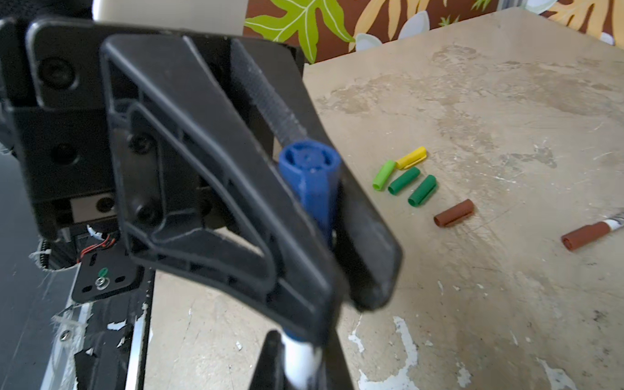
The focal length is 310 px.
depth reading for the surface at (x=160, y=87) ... 6.7 cm.
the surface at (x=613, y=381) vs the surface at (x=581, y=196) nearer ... The surface at (x=613, y=381).
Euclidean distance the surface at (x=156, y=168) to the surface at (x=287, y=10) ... 55.9 cm.
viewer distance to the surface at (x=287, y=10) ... 55.2 cm.
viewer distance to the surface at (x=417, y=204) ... 34.6 cm.
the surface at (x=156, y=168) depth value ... 8.9 cm.
